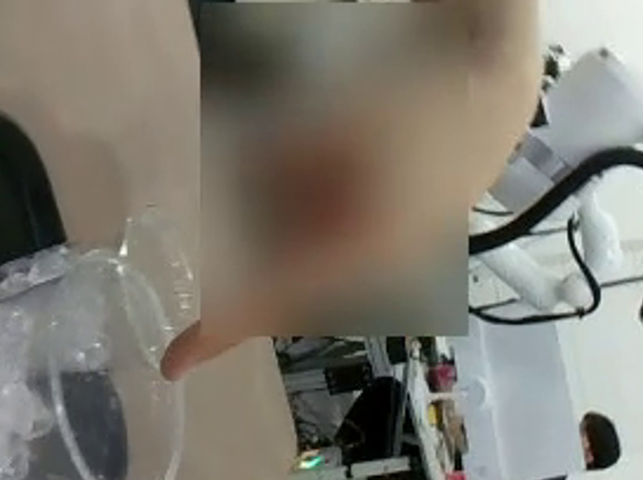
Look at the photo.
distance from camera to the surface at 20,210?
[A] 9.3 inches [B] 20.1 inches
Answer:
[B] 20.1 inches
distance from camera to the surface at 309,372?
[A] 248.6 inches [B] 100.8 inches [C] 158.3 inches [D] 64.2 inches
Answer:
[B] 100.8 inches
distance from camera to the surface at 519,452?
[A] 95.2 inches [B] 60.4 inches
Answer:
[A] 95.2 inches
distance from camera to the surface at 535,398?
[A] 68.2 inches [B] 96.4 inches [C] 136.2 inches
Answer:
[B] 96.4 inches
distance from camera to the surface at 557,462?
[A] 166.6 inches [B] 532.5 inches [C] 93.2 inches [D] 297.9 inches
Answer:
[C] 93.2 inches
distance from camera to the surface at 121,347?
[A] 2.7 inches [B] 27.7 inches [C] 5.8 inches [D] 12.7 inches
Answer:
[D] 12.7 inches
